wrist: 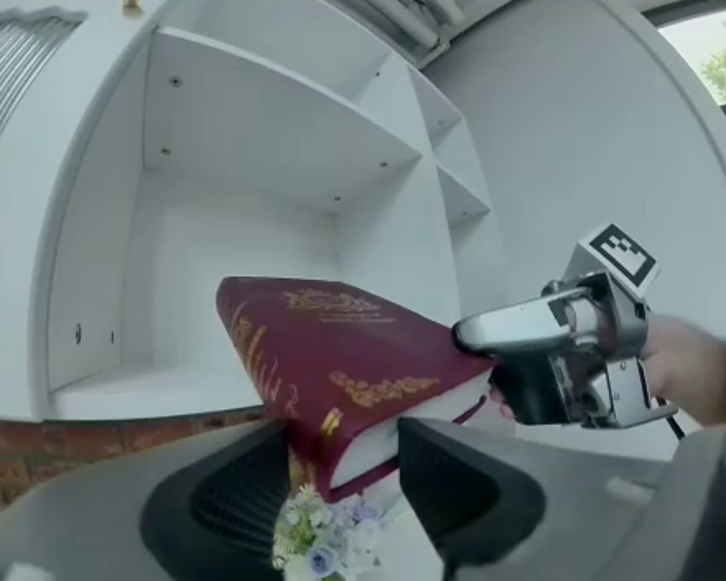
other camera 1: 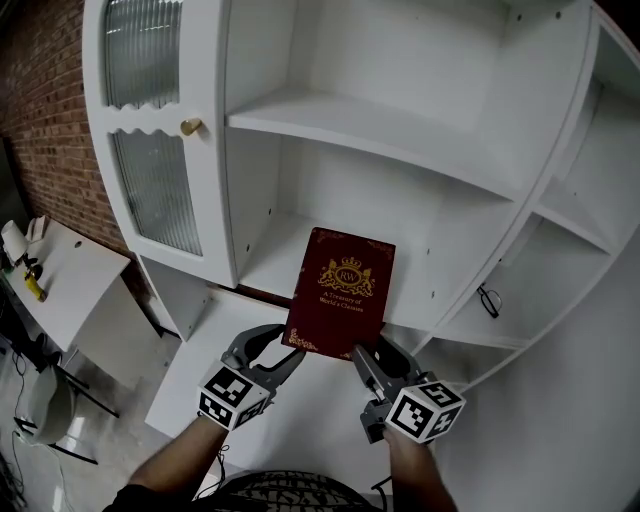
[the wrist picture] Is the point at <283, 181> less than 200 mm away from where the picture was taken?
No
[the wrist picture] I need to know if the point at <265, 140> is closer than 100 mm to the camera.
No
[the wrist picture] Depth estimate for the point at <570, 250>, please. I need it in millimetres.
668
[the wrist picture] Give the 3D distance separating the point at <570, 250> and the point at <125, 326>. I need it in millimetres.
1074
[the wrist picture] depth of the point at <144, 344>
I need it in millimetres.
260
